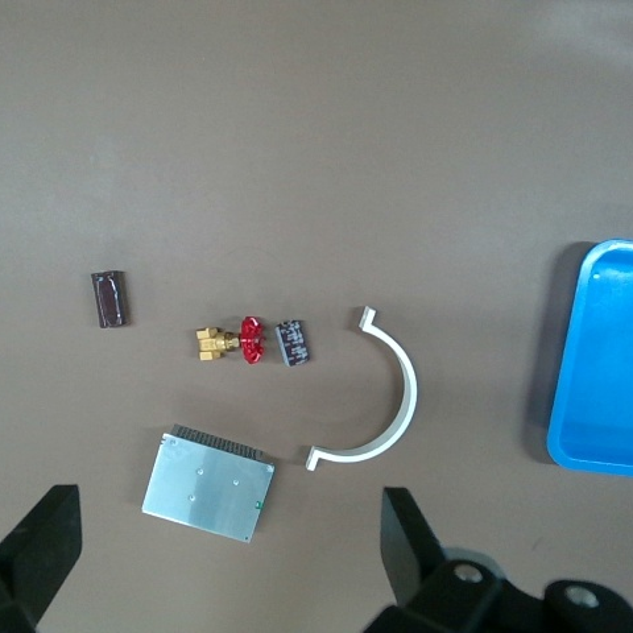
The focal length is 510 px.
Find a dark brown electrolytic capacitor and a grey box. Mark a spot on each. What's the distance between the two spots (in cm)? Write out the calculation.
Dark brown electrolytic capacitor: pixel (110, 290), depth ≈ 56.7 cm
Grey box: pixel (210, 482), depth ≈ 57.3 cm
Gap across the image ≈ 24.1 cm
Depth gap = 57.3 - 56.7 = 0.6 cm
Distance = √(gap across the image² + depth gap²) = √(24.1² + 0.6²) = 24.1 cm
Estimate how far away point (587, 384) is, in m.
0.596
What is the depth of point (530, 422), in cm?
60.5
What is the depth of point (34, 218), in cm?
57.5
